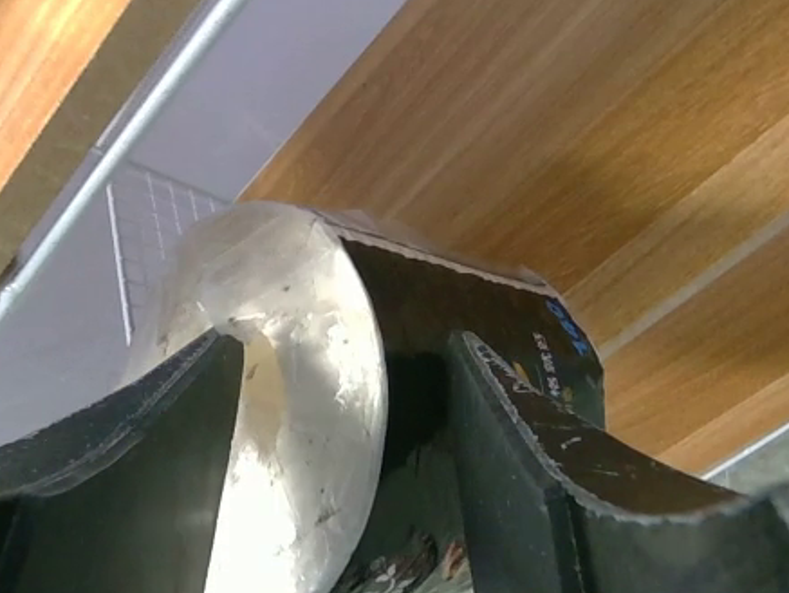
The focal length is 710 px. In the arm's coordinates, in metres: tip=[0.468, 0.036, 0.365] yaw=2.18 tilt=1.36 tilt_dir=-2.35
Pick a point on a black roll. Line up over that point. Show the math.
Black roll: pixel (293, 418)
Spot straight below the gripper: (343, 343)
Error right in the picture ≈ -0.001 m
Error up in the picture ≈ -0.017 m
Picture right, in the arm's axes = (cos(yaw), sin(yaw)) = (cos(2.18), sin(2.18)) = (-0.572, 0.820)
Picture up, in the arm's axes = (-sin(yaw), cos(yaw)) = (-0.820, -0.572)
Move = error right * picture right + error up * picture up = -0.001 * (-0.572, 0.820) + (-0.017) * (-0.820, -0.572) = (0.015, 0.009) m
Goal = tip + move = (0.468, 0.036) + (0.015, 0.009) = (0.483, 0.045) m
Length of the move = sqrt(0.015^2 + 0.009^2) = 0.017 m
Lined up before moving (within 0.02 m)? 0.017 < 0.02, so yes
